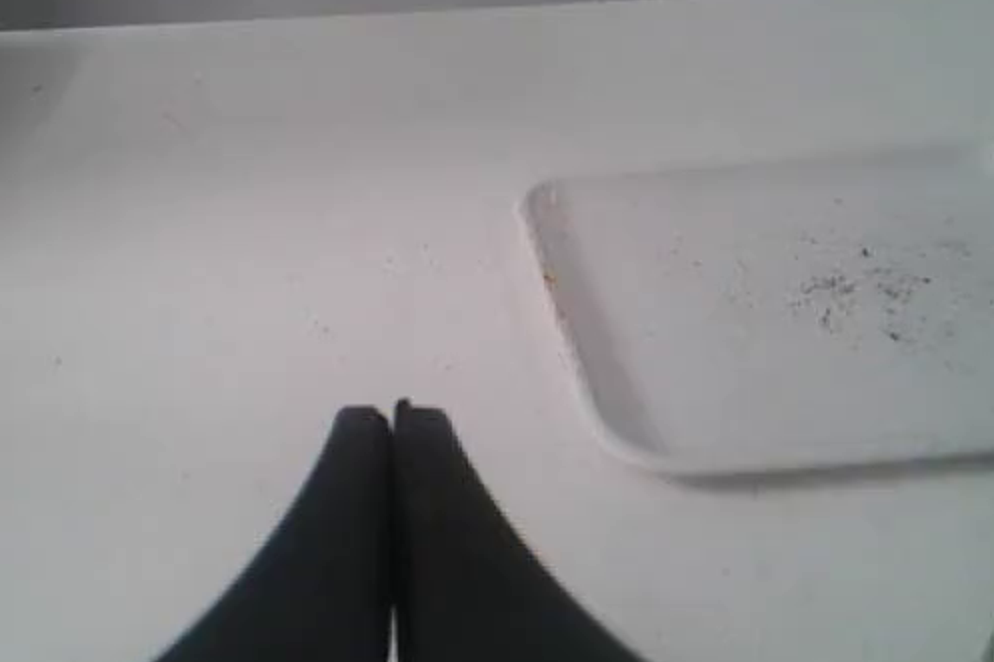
| tray visible | Y. |
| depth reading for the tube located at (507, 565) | Can't see any tube. |
